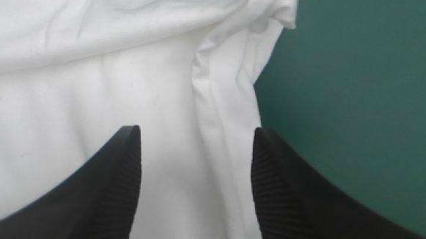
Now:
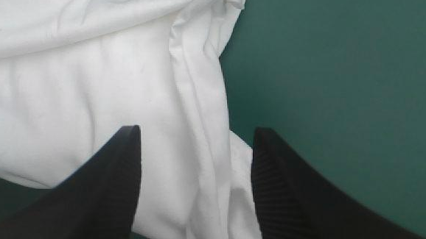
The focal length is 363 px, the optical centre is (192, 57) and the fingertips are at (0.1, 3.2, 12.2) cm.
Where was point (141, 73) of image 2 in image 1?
[154, 106]
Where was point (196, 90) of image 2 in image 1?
[225, 135]
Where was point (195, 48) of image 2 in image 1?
[226, 78]
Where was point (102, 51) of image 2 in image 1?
[104, 73]
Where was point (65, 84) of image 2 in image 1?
[55, 115]
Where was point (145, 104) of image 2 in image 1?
[156, 146]
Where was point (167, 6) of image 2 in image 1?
[191, 21]
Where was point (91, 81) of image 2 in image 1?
[88, 112]
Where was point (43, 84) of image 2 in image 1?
[26, 113]
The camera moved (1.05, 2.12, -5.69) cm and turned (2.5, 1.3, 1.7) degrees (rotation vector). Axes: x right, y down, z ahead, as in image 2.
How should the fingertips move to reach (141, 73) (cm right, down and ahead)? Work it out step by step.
In image 1: (154, 106)
Lens distortion: small
With the camera's turn undone = (154, 106) rotated by (-2.5, -1.3, -1.7) degrees = (147, 124)
Shift in y = 124 - 73 = 51 px
Pixels from centre = 124 - 57 = 67 px
Depth = (focal length * move down - pixels from centre * move ahead) / shift = (363 * 2.12 - 67 * (-5.69)) / 51 = (769.56 - (-381.23)) / 51 = 1150.79 / 51 = 22.6 cm
Right of the camera = (x - centre x) * depth / focal length = (141 - 192) * 22.6 / 363 = -3.2 cm
Down from the camera = (y - centre y) * depth / focal length = (73 - 57) * 22.6 / 363 = 1.0 cm
Offset = (right, down, depth) - fingertips = (-3.2, 1.0, 22.6) - (0.1, 3.2, 12.2) = (-3.3, -2.2, 10.4) cm
Between the fingers? no
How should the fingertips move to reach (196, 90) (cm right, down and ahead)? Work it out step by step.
In image 1: (225, 135)
Lens distortion: small
With the camera's turn undone = (225, 135) rotated by (-2.5, -1.3, -1.7) degrees = (220, 151)
Shift in y = 151 - 90 = 61 px
Pixels from centre = 151 - 57 = 94 px
Depth = (focal length * move down - pixels from centre * move ahead) / shift = (363 * 2.12 - 94 * (-5.69)) / 61 = (769.56 - (-534.86)) / 61 = 1304.42 / 61 = 21.4 cm
Right of the camera = (x - centre x) * depth / focal length = (196 - 192) * 21.4 / 363 = 0.2 cm
Down from the camera = (y - centre y) * depth / focal length = (90 - 57) * 21.4 / 363 = 1.9 cm
Offset = (right, down, depth) - fingertips = (0.2, 1.9, 21.4) - (0.1, 3.2, 12.2) = (0.1, -1.3, 9.2) cm
Between the fingers? no
